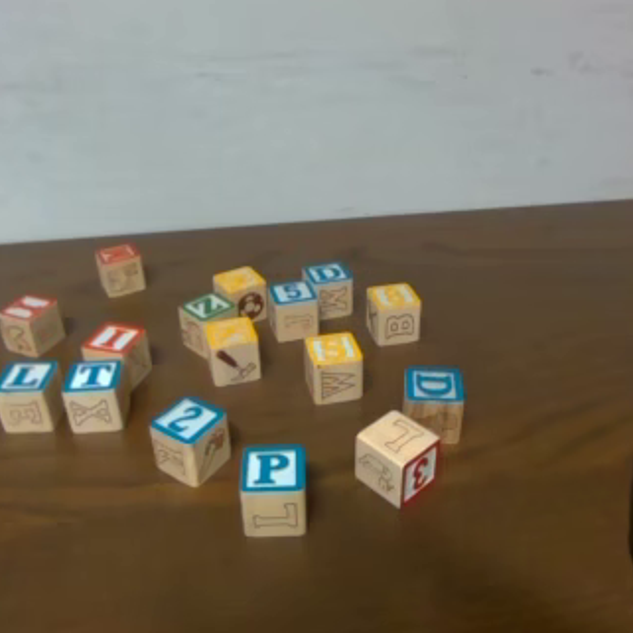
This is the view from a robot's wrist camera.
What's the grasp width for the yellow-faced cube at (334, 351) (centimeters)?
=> 3.2 cm
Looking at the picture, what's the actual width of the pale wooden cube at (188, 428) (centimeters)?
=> 4.0 cm
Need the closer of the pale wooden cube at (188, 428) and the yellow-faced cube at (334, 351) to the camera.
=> the pale wooden cube
